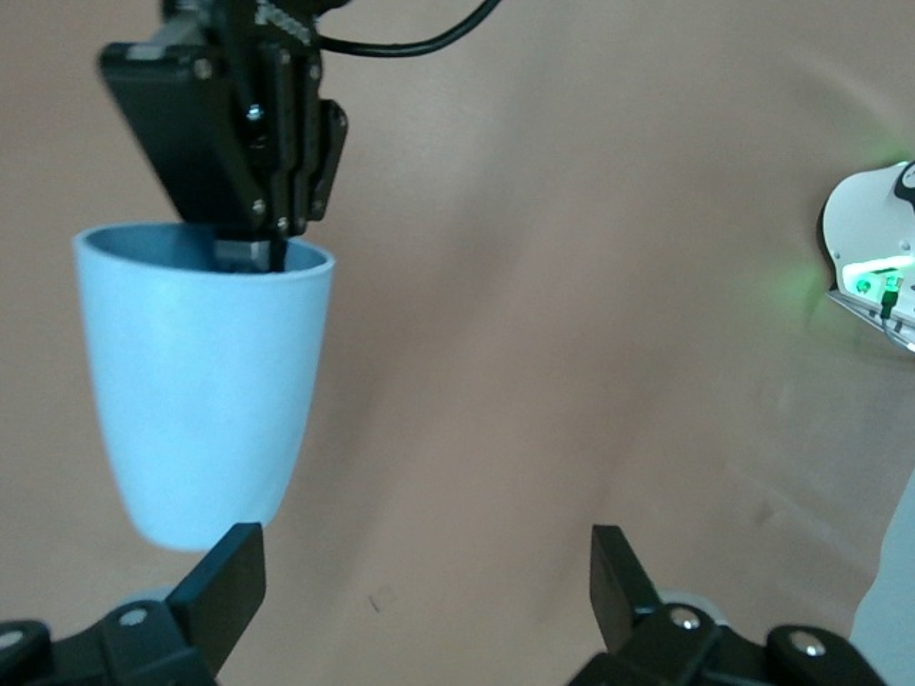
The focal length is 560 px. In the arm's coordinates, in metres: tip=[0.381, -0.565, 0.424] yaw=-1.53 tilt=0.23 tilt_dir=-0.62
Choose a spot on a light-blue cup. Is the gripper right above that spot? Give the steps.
Light-blue cup: at (205, 353)
Going straight down, the gripper lands at: (397, 446)
Gap right in the image ≈ -0.086 m
Gap up in the image ≈ 0.069 m
Image right, in the arm's axes = (cos(yaw), sin(yaw)) = (cos(-1.53), sin(-1.53)) = (0.041, -0.999)
Image up, in the arm's axes = (-sin(yaw), cos(yaw)) = (0.999, 0.041)
Move = gap right × image right + gap up × image up = -0.086 × (0.041, -0.999) + 0.069 × (0.999, 0.041) = (0.065, 0.089) m
Target = tip + move = (0.381, -0.565) + (0.065, 0.089) = (0.446, -0.476) m
Length of the move = √(0.065² + 0.089²) = 0.110 m
Lined up (within 0.02 m)? 0.110 ≥ 0.02, so no
